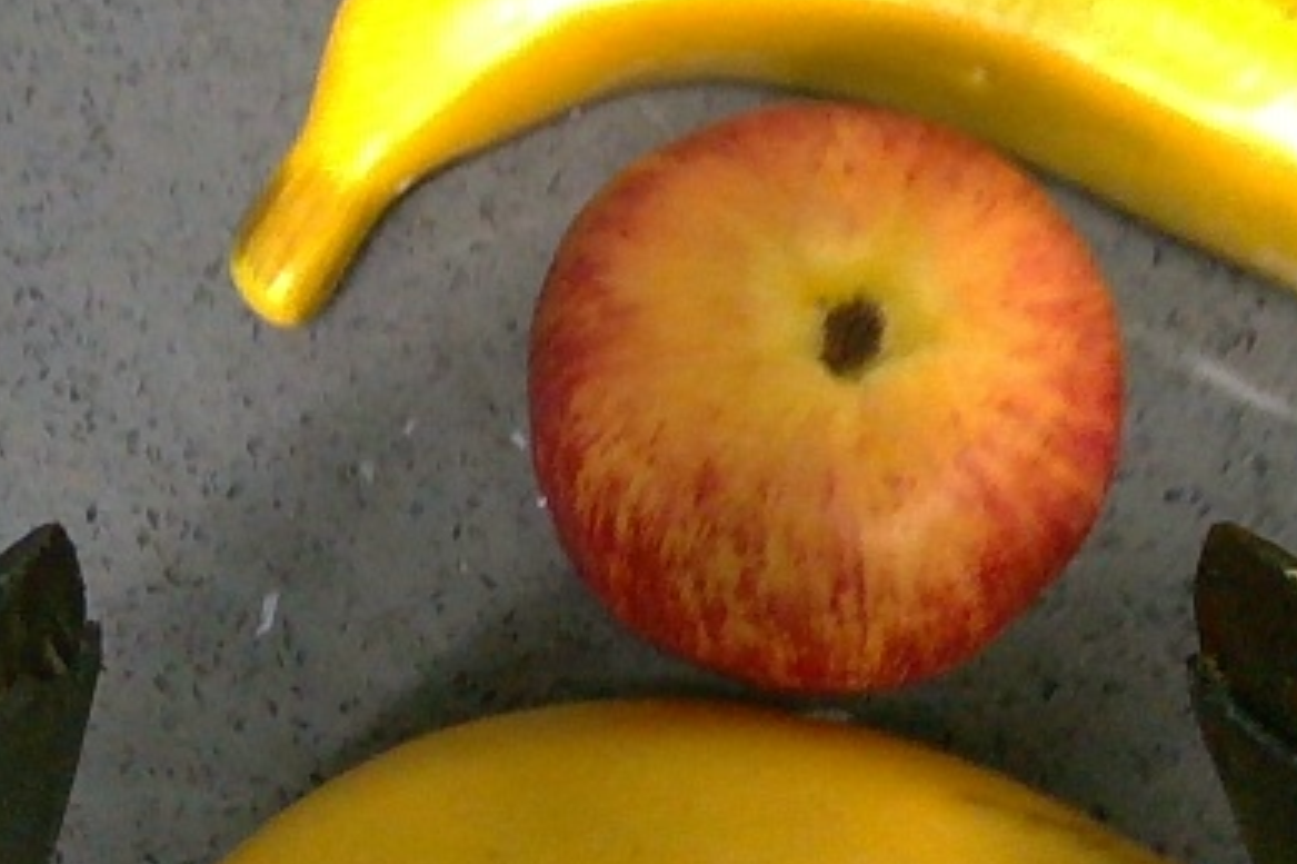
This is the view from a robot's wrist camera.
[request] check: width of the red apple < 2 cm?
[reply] no
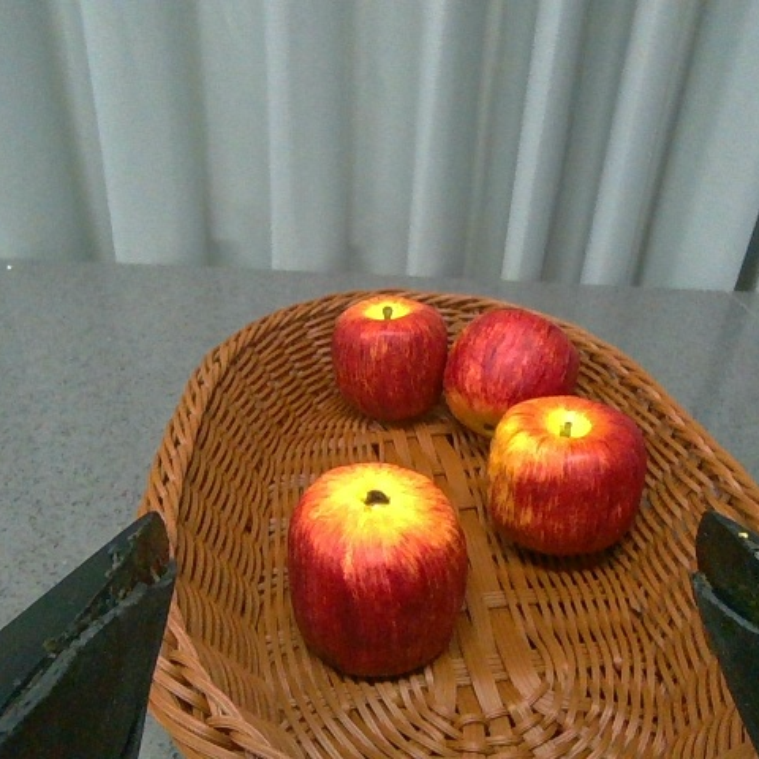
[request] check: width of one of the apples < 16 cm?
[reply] yes
